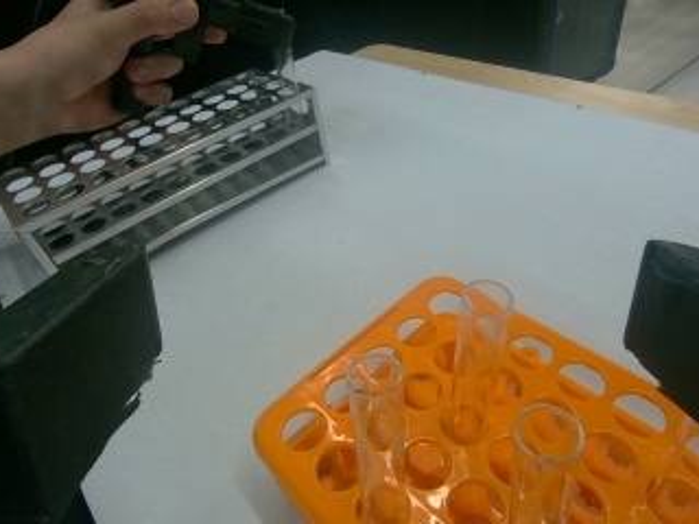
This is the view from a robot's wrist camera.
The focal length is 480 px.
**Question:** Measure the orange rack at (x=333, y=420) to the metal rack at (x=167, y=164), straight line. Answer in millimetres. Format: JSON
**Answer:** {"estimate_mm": 243}

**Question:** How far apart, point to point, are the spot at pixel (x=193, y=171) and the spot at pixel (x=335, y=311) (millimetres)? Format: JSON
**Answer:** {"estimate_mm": 170}

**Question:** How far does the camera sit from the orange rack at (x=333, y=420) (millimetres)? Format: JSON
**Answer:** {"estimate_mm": 190}

